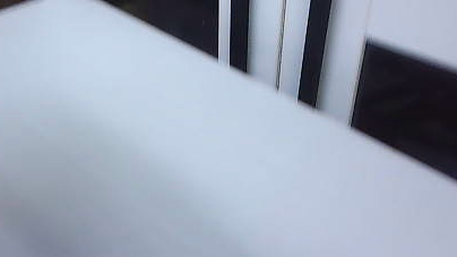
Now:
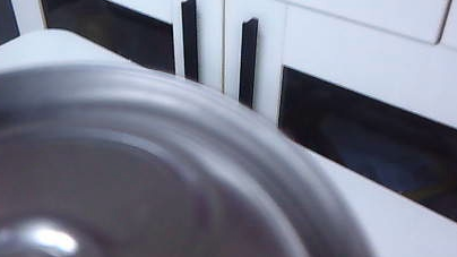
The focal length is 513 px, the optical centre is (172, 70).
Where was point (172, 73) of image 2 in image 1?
[214, 56]
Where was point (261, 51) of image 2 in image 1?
[336, 21]
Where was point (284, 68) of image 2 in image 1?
[366, 43]
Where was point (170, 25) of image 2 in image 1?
out of view
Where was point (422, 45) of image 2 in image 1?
out of view
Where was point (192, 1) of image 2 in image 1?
out of view
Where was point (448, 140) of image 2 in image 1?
out of view
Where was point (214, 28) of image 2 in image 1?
out of view
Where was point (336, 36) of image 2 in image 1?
out of view
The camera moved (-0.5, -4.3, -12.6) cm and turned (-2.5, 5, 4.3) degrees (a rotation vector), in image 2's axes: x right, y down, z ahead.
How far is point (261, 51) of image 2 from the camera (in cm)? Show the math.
Match in image 1: (336, 21)
Lens distortion: small
Corrected for the turn = (336, 21) rotated by (2.5, -5, -4.3) degrees = (284, -11)
Shift in y = -11 − 51 = -62 px
Pixels from centre = -11 − 70 = -81 px
Depth = (focal length × move down − pixels from centre × move ahead) / shift = (513 × (-4.3) − (-81) × (-12.6)) / (-62) = (-2205.9 − 1020.6) / (-62) = -3226.5 / (-62) = 52.0 cm
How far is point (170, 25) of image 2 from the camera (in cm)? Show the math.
Match in image 1: out of view, so can't triangulate
Depth ≈ 59.7 cm
